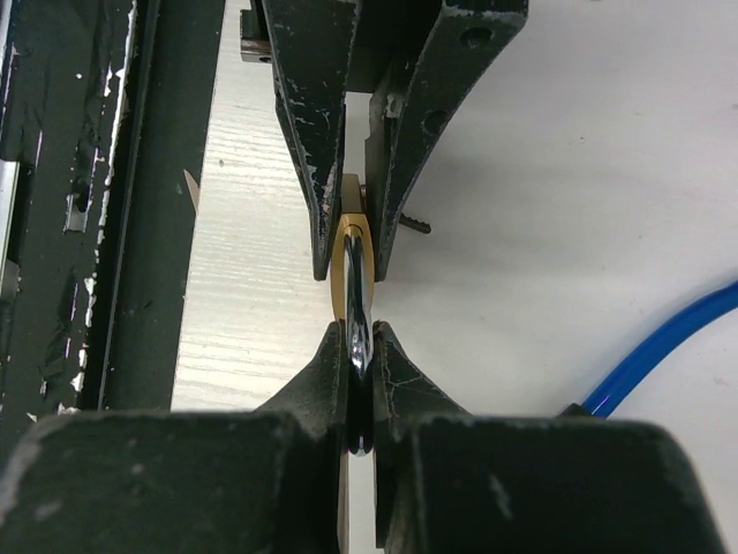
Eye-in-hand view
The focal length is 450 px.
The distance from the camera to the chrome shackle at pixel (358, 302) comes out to 12.1 centimeters.
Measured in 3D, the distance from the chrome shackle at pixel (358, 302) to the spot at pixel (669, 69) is 21.7 centimeters.
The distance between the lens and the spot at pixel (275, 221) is 22.7 centimeters.
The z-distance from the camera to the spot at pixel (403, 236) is 22.5 centimeters.
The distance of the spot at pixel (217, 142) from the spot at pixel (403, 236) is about 10.6 centimeters.
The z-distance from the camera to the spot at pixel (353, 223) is 15.6 centimeters.
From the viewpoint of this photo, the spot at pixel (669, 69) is 22.4 centimeters away.
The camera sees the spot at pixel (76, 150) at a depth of 22.8 centimeters.
